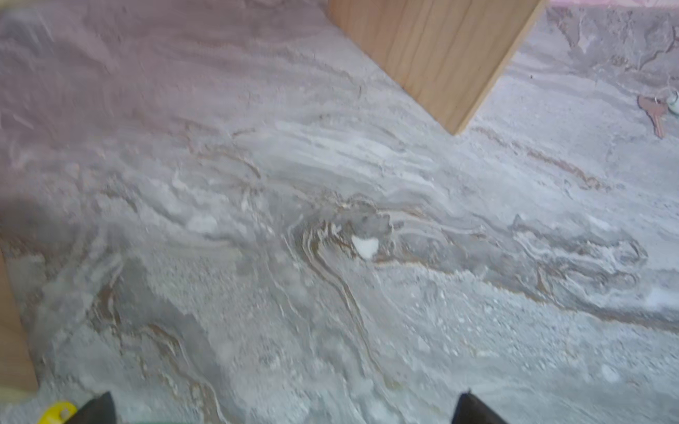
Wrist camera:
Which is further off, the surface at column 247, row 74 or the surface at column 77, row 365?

The surface at column 247, row 74

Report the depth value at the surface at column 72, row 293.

22.1 cm

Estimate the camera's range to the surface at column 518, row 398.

24.9 cm

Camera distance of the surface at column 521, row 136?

36.6 cm

